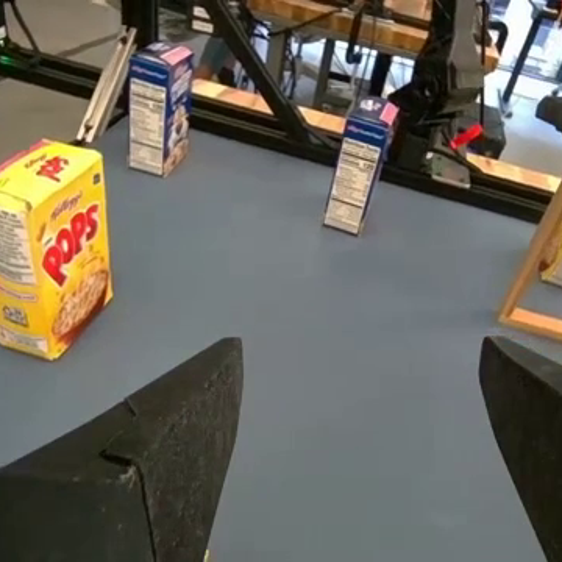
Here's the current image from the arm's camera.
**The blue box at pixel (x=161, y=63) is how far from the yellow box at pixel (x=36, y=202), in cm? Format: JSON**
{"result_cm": 25.5}

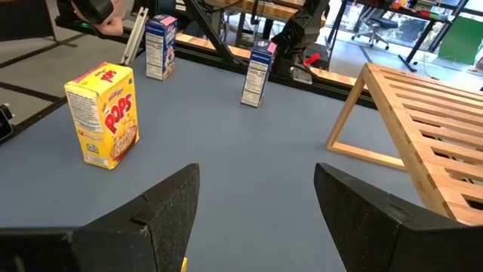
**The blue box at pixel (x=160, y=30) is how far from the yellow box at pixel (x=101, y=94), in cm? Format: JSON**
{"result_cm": 25.5}

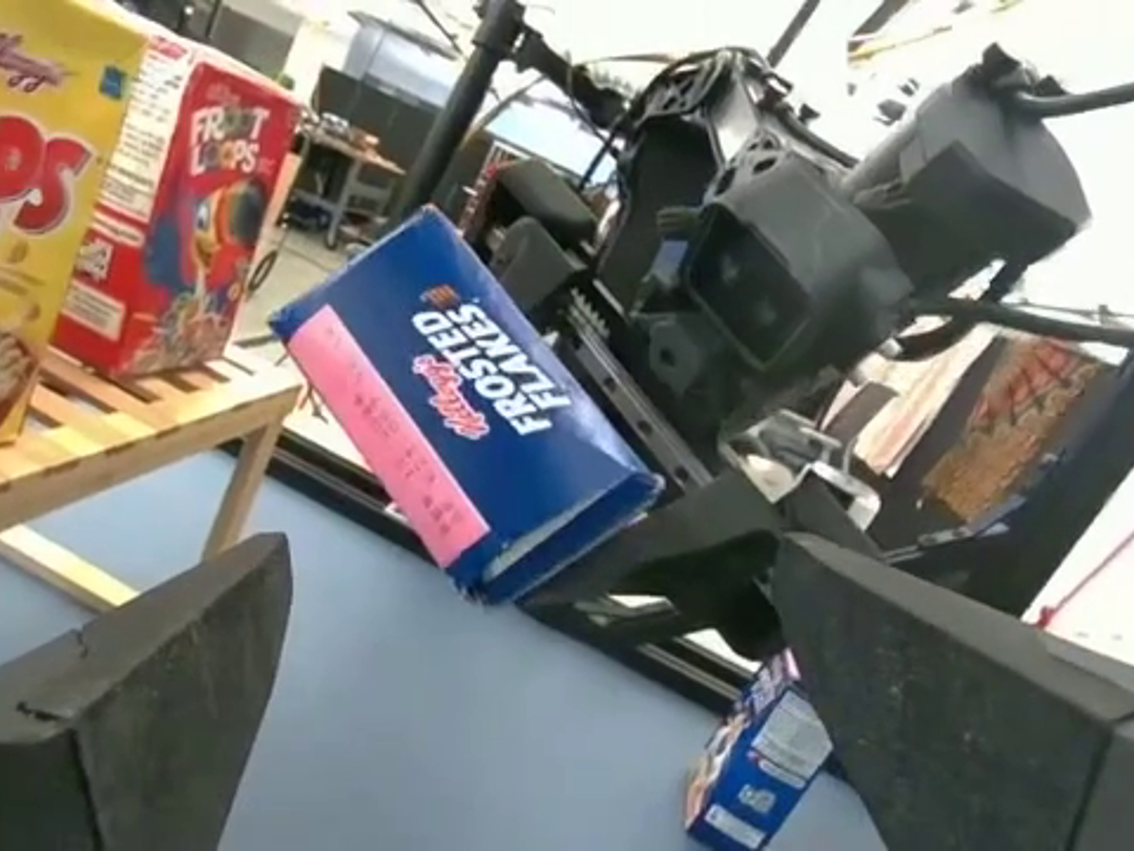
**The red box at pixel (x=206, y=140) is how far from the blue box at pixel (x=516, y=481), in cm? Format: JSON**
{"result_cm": 20.8}

